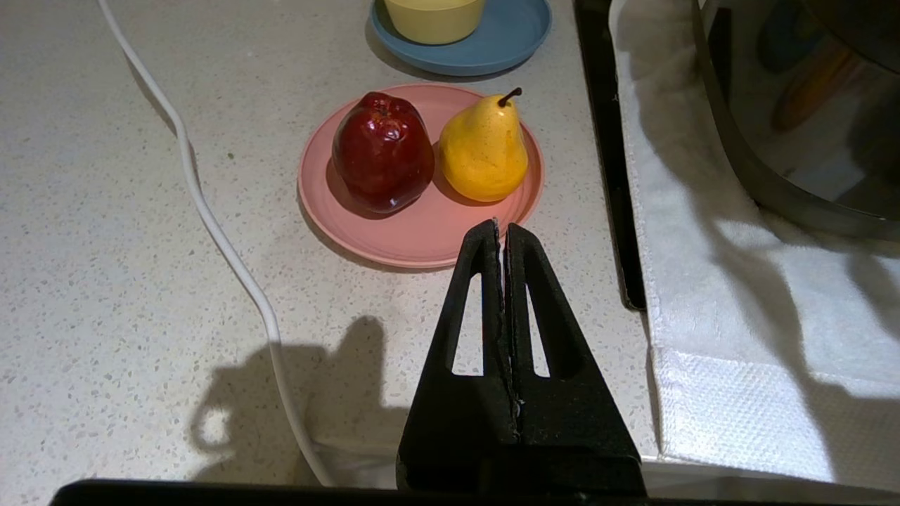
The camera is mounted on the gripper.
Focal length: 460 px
### How wide must the gripper open to fit around the red apple, in inches? Answer in JSON.
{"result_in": 2.5}

### How wide must the gripper open to fit around the yellow pear, in inches? Answer in JSON.
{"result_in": 2.4}

